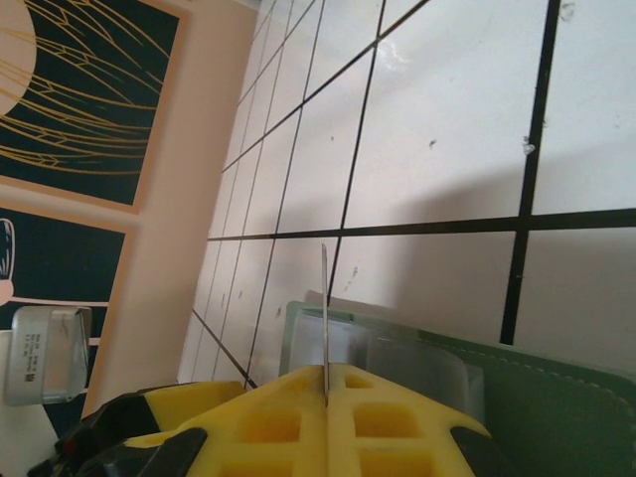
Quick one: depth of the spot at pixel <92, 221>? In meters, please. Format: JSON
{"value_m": 0.564}
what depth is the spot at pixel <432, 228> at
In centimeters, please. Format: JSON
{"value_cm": 13.1}
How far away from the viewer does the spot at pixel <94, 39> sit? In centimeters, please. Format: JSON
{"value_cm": 56.6}
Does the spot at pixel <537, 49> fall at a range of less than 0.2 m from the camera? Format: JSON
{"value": true}
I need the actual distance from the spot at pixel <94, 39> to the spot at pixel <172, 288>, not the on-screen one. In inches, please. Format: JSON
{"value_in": 15.1}
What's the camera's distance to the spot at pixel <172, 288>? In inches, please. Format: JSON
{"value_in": 23.6}
